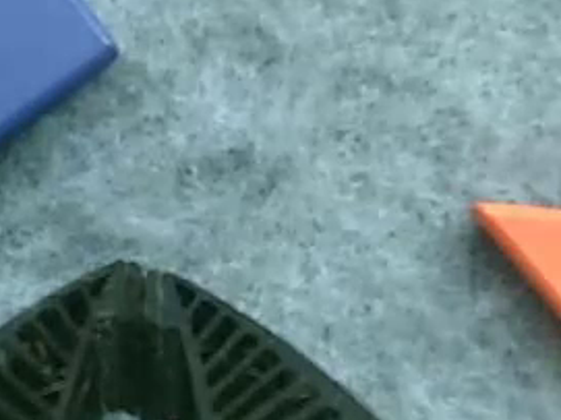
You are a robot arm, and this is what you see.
- Tell me the distance from the camera to the surface at column 344, row 67. Report lengths in m.
- roughly 0.136m
- depth from camera for the surface at column 363, row 56
Report lengths in m.
- roughly 0.136m
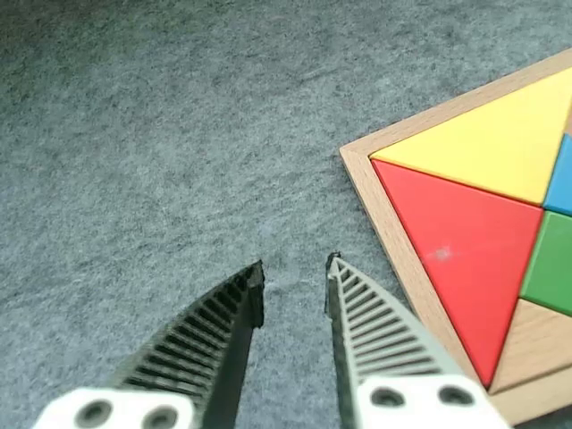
- Tell me the distance from the camera to the surface at column 340, row 26. Report lengths in m.
- roughly 0.222m
- depth from camera for the surface at column 287, row 406
Report lengths in m.
- roughly 0.157m
